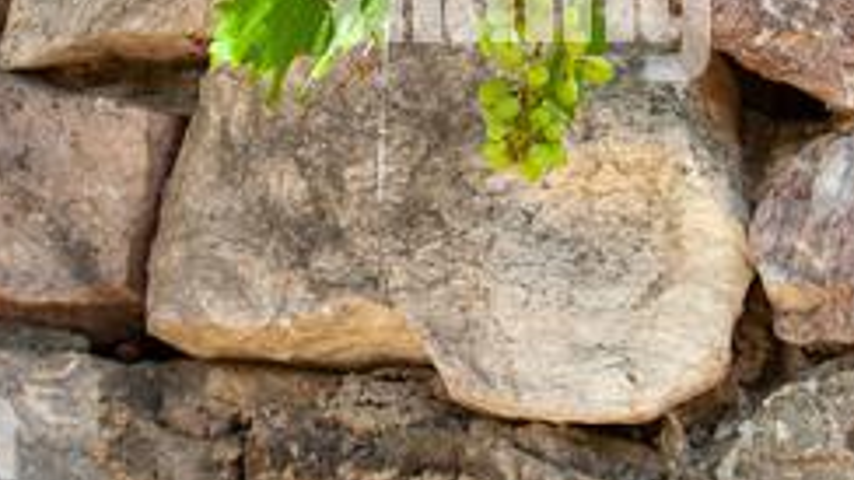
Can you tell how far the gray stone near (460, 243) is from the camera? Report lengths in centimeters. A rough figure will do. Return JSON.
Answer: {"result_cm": 157}
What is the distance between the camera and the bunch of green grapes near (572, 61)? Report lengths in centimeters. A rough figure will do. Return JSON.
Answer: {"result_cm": 143}
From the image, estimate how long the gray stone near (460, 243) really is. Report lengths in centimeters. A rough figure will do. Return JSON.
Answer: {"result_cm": 35}
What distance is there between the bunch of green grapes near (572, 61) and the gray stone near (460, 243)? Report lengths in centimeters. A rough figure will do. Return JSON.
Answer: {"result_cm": 18}
